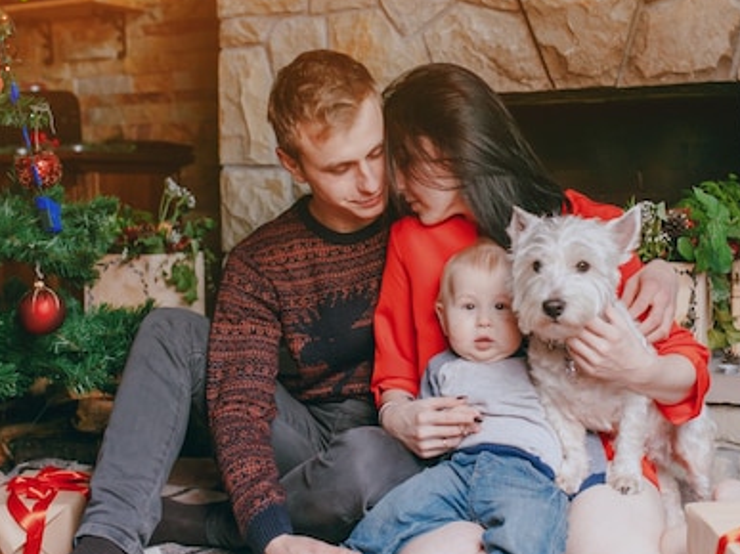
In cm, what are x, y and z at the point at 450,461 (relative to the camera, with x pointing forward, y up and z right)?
(178, -32, 14)

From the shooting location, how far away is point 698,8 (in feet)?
8.46

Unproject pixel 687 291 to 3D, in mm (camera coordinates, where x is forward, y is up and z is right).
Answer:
(2538, -36, 803)

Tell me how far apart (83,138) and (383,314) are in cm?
305

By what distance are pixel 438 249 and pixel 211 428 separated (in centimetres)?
52

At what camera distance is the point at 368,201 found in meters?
1.88

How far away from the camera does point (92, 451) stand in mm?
2828

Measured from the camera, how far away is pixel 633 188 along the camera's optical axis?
3122mm

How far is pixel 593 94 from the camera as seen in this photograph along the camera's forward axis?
285cm

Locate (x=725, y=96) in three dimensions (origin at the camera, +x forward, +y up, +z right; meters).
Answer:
(2.74, 0.50, 0.97)

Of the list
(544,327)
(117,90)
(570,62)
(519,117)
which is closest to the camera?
(544,327)

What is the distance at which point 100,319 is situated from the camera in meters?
2.39

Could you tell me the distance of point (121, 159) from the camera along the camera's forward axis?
384 cm

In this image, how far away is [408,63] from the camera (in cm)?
294

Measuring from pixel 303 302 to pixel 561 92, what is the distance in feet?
4.06

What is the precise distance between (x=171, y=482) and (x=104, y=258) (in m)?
0.73

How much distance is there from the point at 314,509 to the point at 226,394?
0.26 meters

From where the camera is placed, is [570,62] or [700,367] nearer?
[700,367]

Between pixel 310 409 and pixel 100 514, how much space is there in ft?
1.52

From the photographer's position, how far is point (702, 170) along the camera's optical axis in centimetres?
302

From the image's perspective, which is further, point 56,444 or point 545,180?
point 56,444

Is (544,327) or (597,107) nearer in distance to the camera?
(544,327)

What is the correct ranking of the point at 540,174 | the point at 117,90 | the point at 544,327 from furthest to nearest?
the point at 117,90
the point at 540,174
the point at 544,327
